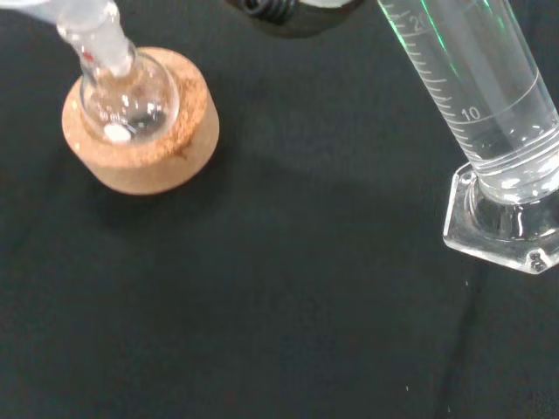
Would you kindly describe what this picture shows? A small round-bottomed glass flask sits in a cork stand at the upper left, and a clear graduated cylinder with an angular base stands at the right, both on a dark surface.
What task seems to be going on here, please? Laboratory liquid handling
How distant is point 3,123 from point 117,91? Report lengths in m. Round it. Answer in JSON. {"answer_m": 0.12}
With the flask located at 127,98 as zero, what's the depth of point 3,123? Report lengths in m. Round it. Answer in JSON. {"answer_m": 0.07}
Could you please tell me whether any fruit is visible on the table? No, there is no fruit visible on the table.
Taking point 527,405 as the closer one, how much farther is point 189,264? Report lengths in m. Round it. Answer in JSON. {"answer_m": 0.04}
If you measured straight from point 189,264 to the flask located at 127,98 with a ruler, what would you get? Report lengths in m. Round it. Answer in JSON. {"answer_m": 0.09}
